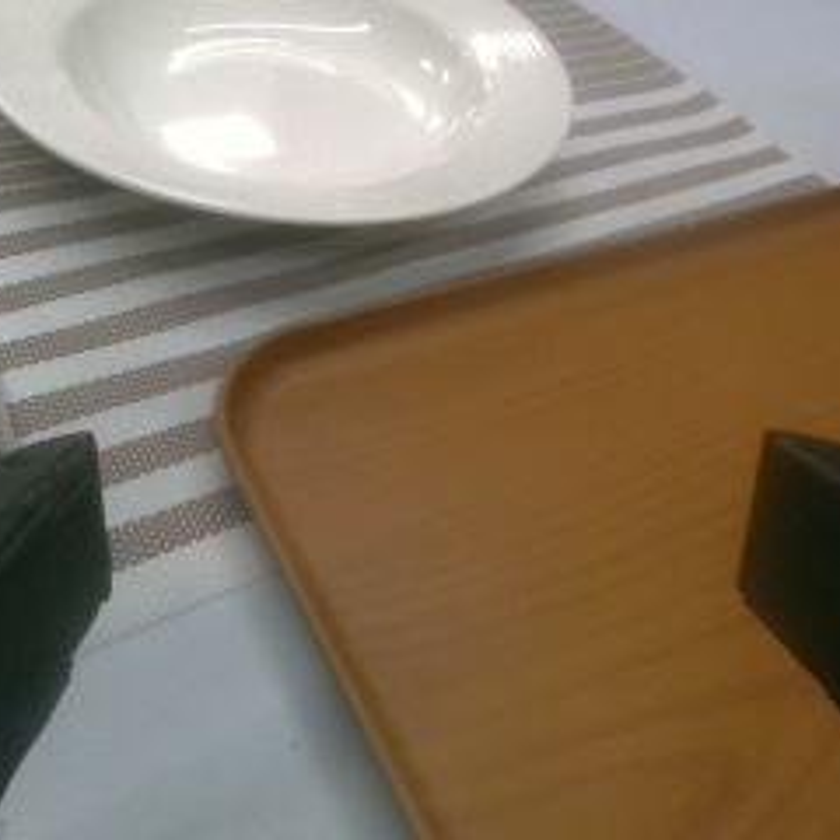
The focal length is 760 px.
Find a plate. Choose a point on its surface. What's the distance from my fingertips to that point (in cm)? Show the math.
Where the fingertips would meet: pixel (415, 470), depth: about 11.4 cm
Plate: pixel (309, 113), depth: about 29.3 cm
Ahead = object depth - fingertip depth = 29.3 - 11.4 = 17.9 cm
Right of the fingertips: about -2.5 cm
Down from the fingertips: about -12.6 cm
Distance = sqrt(ahead^2 + right^2 + down^2) = sqrt(17.9^2 + (-2.5)^2 + (-12.6)^2) = 22.0 cm
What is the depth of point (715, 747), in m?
0.166
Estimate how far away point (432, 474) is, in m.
0.198
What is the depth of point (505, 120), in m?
0.266
